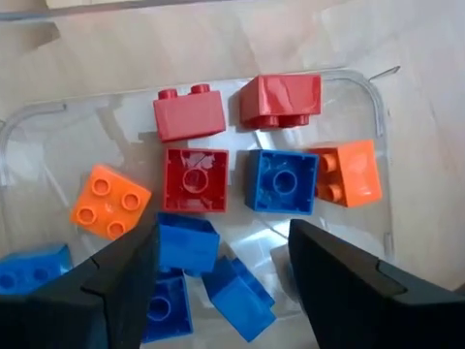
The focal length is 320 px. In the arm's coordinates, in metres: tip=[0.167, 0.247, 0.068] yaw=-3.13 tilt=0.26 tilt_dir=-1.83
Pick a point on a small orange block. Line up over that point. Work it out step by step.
Small orange block: pixel (111, 203)
Going straight down, the gripper lands at: (208, 201)
Error right in the picture ≈ -0.049 m
Error up in the picture ≈ 0.000 m
Picture right, in the arm's axes = (cos(yaw), sin(yaw)) = (cos(-3.13), sin(-3.13)) = (-1.000, -0.012)
Picture up, in the arm's axes = (-sin(yaw), cos(yaw)) = (0.012, -1.000)
Move = error right × picture right + error up × picture up = -0.049 × (-1.000, -0.012) + 0.000 × (0.012, -1.000) = (0.049, 0.001) m
Target = tip + move = (0.167, 0.247) + (0.049, 0.001) = (0.216, 0.248) m
Distance to move = √(0.049² + 0.001²) = 0.049 m
Lined up to begin with (within 0.02 m)? 0.049 ≥ 0.02, so no
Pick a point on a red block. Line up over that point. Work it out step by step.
Red block: pixel (196, 166)
Going straight down, the gripper lands at: (208, 201)
Error right in the picture ≈ -0.006 m
Error up in the picture ≈ 0.017 m
Picture right, in the arm's axes = (cos(yaw), sin(yaw)) = (cos(-3.13), sin(-3.13)) = (-1.000, -0.012)
Picture up, in the arm's axes = (-sin(yaw), cos(yaw)) = (0.012, -1.000)
Move = error right × picture right + error up × picture up = -0.006 × (-1.000, -0.012) + 0.017 × (0.012, -1.000) = (0.006, -0.017) m
Target = tip + move = (0.167, 0.247) + (0.006, -0.017) = (0.173, 0.230) m
Distance to move = √(0.006² + (-0.017)²) = 0.018 m
Lined up to begin with (within 0.02 m)? 0.018 < 0.02, so yes
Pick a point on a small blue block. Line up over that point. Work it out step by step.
Small blue block: pixel (282, 171)
Going straight down, the gripper lands at: (208, 201)
Error right in the picture ≈ 0.039 m
Error up in the picture ≈ 0.015 m
Picture right, in the arm's axes = (cos(yaw), sin(yaw)) = (cos(-3.13), sin(-3.13)) = (-1.000, -0.012)
Picture up, in the arm's axes = (-sin(yaw), cos(yaw)) = (0.012, -1.000)
Move = error right × picture right + error up × picture up = 0.039 × (-1.000, -0.012) + 0.015 × (0.012, -1.000) = (-0.039, -0.015) m
Target = tip + move = (0.167, 0.247) + (-0.039, -0.015) = (0.128, 0.232) m
Distance to move = √((-0.039)² + (-0.015)²) = 0.042 m
Lined up to begin with (within 0.02 m)? 0.042 ≥ 0.02, so no
